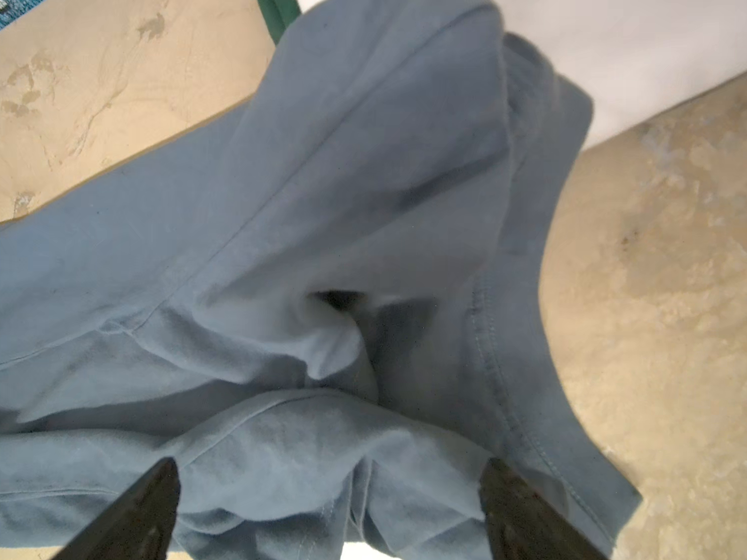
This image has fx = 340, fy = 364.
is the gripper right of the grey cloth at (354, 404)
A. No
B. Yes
A
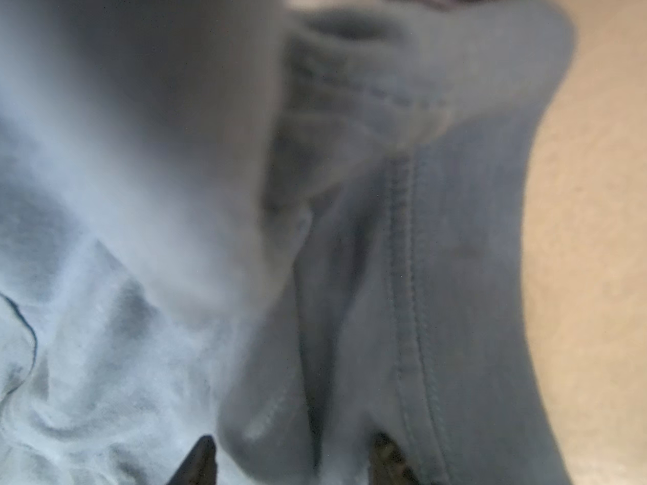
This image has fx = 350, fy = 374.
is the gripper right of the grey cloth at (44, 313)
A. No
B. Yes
B
